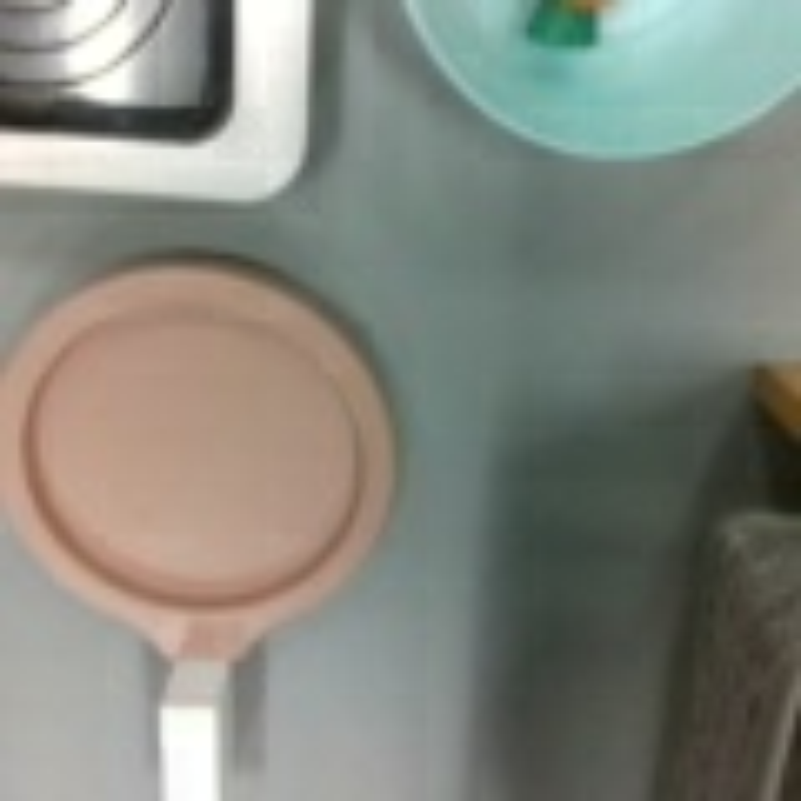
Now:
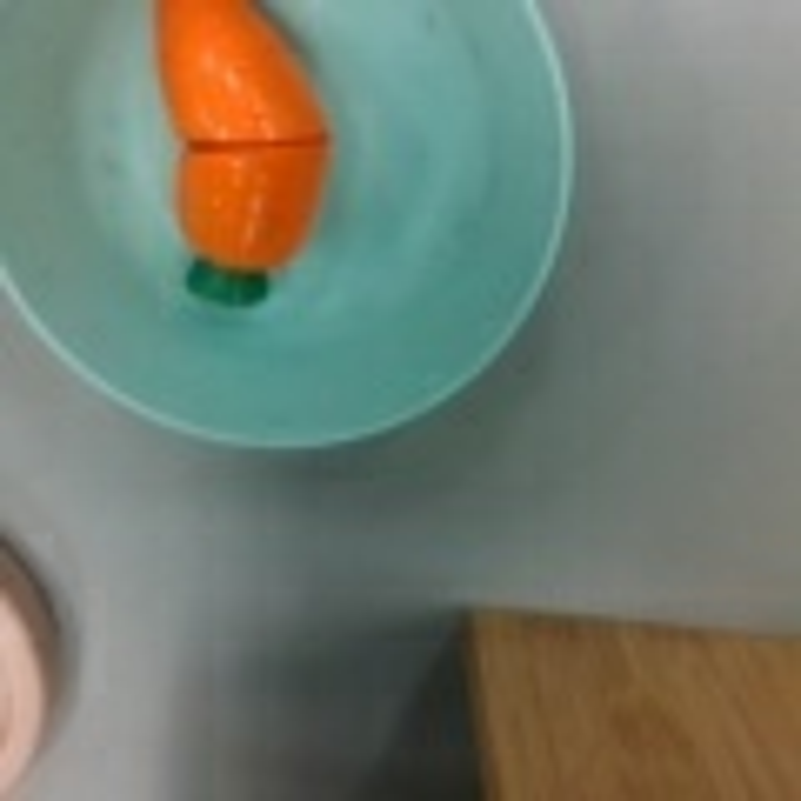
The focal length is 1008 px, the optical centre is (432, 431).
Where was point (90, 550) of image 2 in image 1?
[419, 332]
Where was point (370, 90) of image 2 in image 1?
out of view
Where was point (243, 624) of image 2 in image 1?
[553, 398]
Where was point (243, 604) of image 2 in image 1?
[553, 378]
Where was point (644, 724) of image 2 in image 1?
out of view
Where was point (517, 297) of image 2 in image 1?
out of view
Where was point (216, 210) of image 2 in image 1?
out of view
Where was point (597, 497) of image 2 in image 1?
out of view
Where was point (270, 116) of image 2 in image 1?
out of view
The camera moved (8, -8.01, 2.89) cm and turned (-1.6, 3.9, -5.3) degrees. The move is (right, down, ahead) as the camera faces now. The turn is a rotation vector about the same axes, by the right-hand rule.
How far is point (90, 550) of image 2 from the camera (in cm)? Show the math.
Match in image 1: (419, 332)
Lens distortion: small
Corrected for the turn = (419, 332) rotated by (1.6, -3.9, 5.3) degrees = (361, 299)
Parallax in x = 361 - 90 = 271 px
Pixels from centre = 361 - 432 = -71 px
Depth = (focal length · move right - pixels from centre · move ahead) / parallax = (1008 · 8 - (-71) · 2.89) / 271 = (8064 - (-205.19)) / 271 = 8269.19 / 271 = 30.5 cm
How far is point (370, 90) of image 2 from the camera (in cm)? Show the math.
Match in image 1: out of view, so can't triangulate
Depth by eye ≈ 25.8 cm
